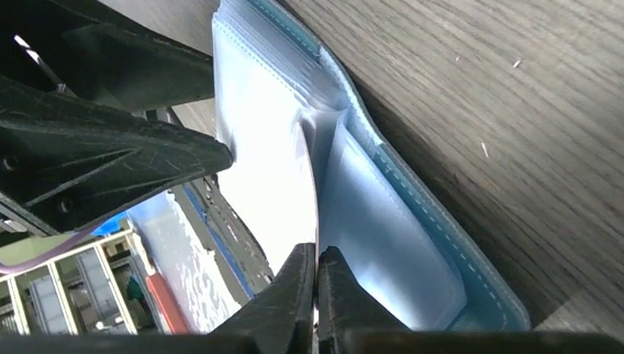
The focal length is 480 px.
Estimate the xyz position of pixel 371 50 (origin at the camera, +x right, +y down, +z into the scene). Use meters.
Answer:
(0.017, -0.035, 0.132)

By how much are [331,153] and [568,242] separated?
0.233ft

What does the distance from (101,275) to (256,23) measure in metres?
4.634

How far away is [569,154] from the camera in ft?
0.296

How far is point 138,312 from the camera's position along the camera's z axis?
411.8 cm

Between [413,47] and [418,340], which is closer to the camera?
[418,340]

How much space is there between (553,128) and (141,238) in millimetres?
856

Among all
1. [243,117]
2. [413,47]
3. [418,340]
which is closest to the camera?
[418,340]

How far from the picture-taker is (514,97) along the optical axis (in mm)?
97

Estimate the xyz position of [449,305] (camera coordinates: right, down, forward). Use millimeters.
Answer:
(36, 33, 121)

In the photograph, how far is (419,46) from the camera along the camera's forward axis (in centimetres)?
11.6

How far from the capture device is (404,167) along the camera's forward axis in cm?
12.8

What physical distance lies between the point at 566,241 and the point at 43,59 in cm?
21.1

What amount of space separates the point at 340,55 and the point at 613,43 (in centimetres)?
8.2

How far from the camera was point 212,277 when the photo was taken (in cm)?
42.4

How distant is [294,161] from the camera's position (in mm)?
157

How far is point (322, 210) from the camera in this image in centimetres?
15.5

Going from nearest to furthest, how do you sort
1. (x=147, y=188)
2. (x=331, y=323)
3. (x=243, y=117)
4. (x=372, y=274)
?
(x=331, y=323), (x=372, y=274), (x=243, y=117), (x=147, y=188)

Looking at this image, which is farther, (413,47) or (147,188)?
(147,188)

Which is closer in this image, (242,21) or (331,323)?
(331,323)

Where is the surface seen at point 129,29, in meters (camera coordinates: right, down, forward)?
(-0.075, -0.060, 0.198)

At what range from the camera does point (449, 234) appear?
0.120 m

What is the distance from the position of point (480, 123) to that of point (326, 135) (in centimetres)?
4.9
